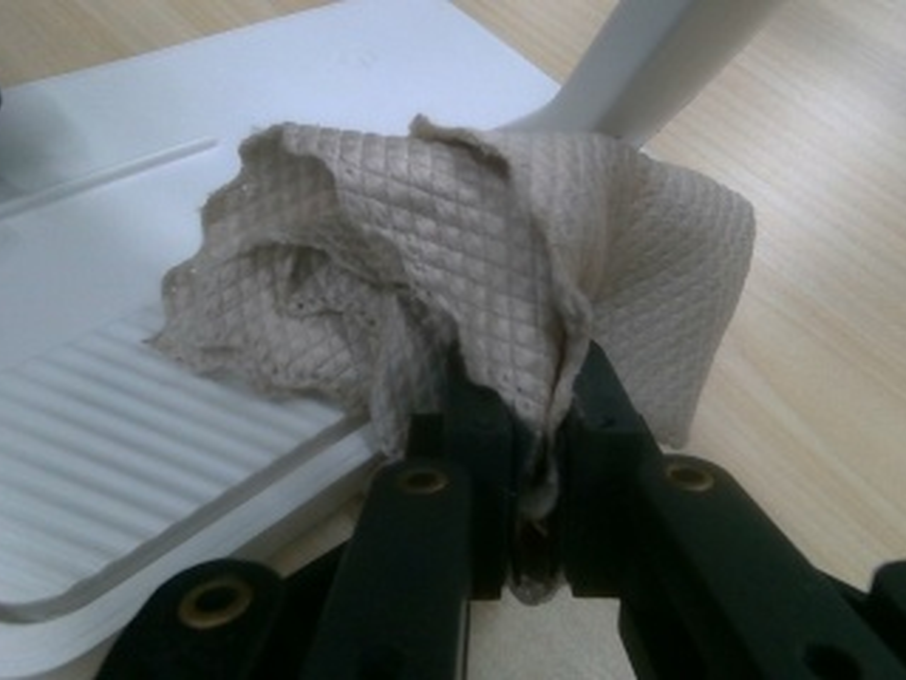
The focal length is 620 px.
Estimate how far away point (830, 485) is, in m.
0.14
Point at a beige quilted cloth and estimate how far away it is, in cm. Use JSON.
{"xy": [511, 245], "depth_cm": 7.9}
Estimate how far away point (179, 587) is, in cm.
5.7
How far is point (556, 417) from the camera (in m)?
0.08
